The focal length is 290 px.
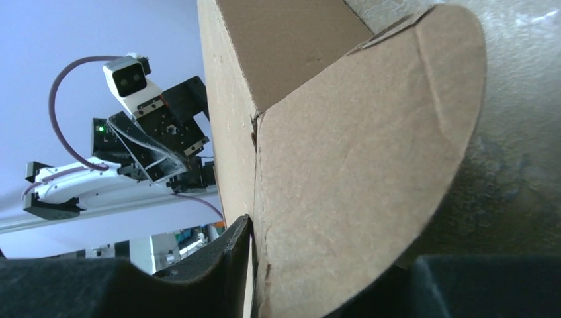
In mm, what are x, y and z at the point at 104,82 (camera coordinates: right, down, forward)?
(-499, -218, 781)

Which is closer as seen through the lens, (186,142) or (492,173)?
(492,173)

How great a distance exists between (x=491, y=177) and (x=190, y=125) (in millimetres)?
423

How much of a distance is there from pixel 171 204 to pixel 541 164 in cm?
118.3

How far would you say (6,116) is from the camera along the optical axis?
74.9 centimetres

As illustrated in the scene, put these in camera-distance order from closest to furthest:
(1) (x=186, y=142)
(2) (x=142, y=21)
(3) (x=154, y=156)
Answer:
(3) (x=154, y=156) → (1) (x=186, y=142) → (2) (x=142, y=21)

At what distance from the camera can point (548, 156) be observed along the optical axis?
6.8cm

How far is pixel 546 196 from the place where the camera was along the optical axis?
0.230 ft

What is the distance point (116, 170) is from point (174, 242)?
44.36 inches

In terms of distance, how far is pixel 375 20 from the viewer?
0.387 ft

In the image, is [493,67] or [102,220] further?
[102,220]

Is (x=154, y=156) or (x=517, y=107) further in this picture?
(x=154, y=156)

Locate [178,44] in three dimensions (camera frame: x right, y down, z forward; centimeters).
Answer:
(-30.0, -32.8, 79.6)

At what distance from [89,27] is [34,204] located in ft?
1.495

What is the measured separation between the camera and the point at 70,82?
756 mm

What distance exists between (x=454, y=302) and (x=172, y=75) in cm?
91.0

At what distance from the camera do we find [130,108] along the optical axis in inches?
15.33

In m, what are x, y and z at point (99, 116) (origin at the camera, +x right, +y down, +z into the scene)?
(-0.536, -0.129, 0.818)

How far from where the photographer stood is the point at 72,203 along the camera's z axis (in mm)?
585

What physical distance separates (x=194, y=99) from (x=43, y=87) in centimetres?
58.7

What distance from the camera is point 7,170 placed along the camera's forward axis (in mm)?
813

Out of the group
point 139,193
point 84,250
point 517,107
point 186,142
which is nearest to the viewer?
point 517,107

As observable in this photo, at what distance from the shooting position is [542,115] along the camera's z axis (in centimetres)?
6.7
